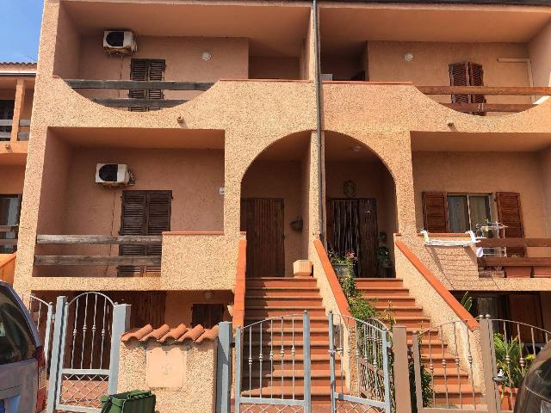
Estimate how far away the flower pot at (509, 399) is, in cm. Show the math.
Edges: (508, 386), (508, 412)
Physical size ≈ 39.5 cm
Apparent size = 412 - 386 = 26 px
Focal length ≈ 460 px
Depth = focal length * physical size / apparent size = 460 * 39.5 / 26 = 698.8 cm
